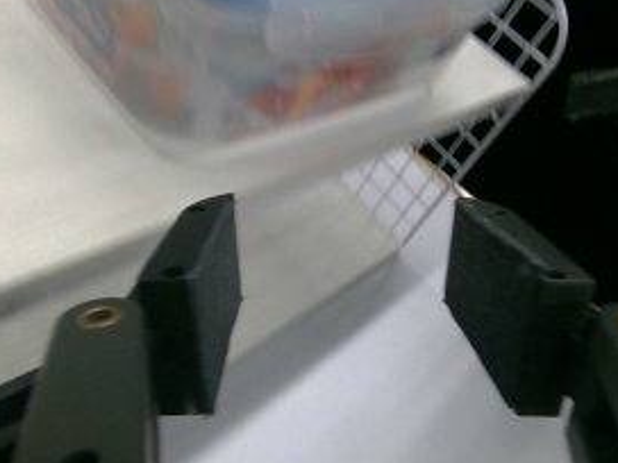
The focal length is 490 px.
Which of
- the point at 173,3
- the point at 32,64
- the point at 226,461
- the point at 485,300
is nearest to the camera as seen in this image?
the point at 485,300

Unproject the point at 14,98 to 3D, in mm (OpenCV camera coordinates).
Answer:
(-97, -44, 164)

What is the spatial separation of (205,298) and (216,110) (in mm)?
96

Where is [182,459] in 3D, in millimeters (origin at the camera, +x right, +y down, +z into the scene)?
(-78, 141, 299)

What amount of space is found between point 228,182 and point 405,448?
275 millimetres

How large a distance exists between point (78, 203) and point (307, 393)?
0.843 feet

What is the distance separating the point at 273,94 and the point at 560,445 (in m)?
0.403

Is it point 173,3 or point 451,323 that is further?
point 451,323

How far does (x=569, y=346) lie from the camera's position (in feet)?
0.261

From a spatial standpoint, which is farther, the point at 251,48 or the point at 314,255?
the point at 314,255

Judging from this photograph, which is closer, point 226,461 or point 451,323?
point 226,461

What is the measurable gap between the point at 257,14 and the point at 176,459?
26.6cm

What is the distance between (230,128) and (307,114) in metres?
0.039

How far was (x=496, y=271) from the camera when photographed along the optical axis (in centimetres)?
9.1

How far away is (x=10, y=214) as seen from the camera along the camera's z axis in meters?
0.135

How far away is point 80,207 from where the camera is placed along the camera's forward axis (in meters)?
0.145

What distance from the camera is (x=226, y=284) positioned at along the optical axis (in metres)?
0.098

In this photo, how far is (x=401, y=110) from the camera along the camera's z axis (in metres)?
0.248

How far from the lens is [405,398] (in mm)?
386

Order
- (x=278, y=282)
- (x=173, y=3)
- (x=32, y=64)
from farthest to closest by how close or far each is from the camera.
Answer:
(x=278, y=282)
(x=32, y=64)
(x=173, y=3)

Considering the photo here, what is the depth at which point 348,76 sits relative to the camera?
0.198 metres

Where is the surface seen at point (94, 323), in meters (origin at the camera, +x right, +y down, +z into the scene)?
(-0.032, 0.014, 0.074)

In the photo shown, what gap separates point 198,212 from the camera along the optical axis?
10.4 cm
